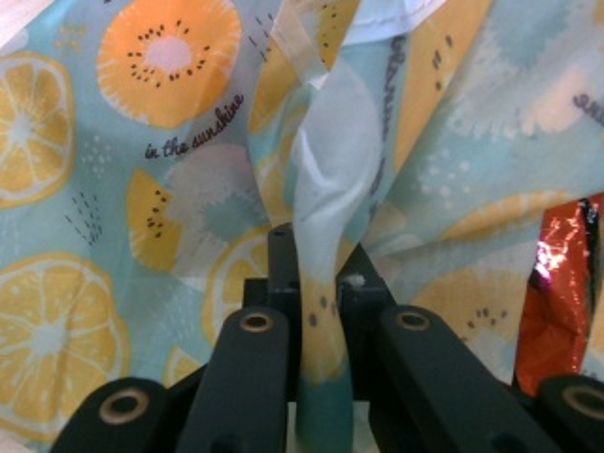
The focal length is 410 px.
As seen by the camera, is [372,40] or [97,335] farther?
[97,335]

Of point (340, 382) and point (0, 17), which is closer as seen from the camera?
point (340, 382)

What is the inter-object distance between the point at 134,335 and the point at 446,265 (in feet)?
0.351

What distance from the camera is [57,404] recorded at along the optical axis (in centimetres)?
13.4

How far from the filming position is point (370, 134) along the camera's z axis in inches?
3.55

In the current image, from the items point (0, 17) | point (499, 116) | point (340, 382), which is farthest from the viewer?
point (0, 17)

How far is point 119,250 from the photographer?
5.67 inches

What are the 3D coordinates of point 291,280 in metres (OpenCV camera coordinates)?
(-0.002, 0.011, 0.083)

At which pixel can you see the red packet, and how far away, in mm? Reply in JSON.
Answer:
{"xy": [565, 284], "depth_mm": 145}

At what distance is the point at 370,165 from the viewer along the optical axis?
0.089m

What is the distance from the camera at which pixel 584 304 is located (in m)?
0.144

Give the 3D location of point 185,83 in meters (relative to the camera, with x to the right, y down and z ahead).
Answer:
(-0.041, -0.050, 0.140)

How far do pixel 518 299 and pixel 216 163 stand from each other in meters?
0.107

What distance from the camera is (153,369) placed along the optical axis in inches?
5.25

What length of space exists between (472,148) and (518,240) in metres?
0.030

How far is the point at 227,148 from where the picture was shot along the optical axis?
0.481 feet

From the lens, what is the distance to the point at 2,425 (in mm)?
131
